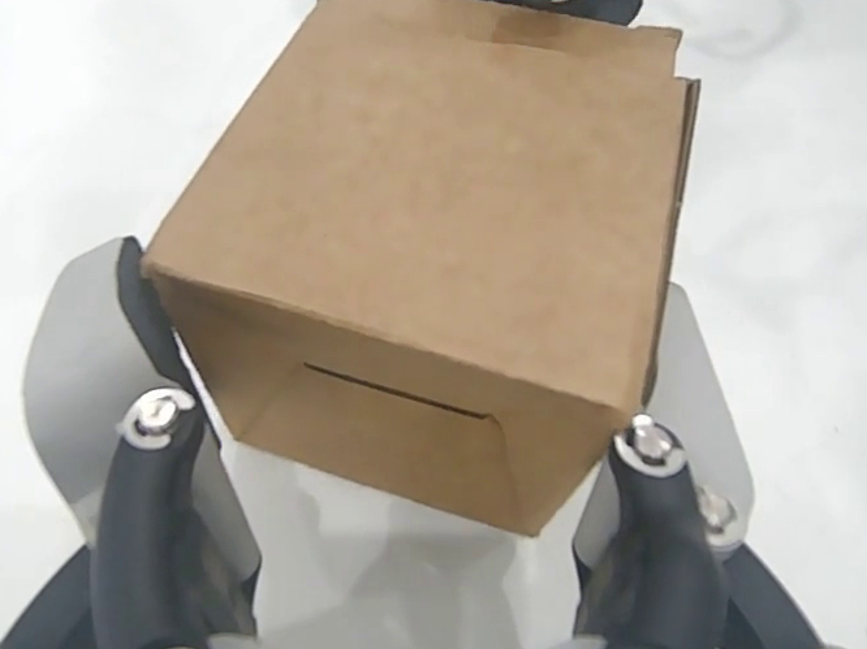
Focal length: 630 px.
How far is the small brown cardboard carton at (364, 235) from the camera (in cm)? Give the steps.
Physical size ≈ 7.7 cm
Endpoints: (179, 199), (663, 295)
Apparent size = sqrt((663 - 179)^2 + (295 - 199)^2) = 493 px
Distance = focal length * physical size / apparent size = 630 * 7.7 / 493 = 9.8 cm
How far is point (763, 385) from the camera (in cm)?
17.7
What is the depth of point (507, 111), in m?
0.115
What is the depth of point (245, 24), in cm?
25.5
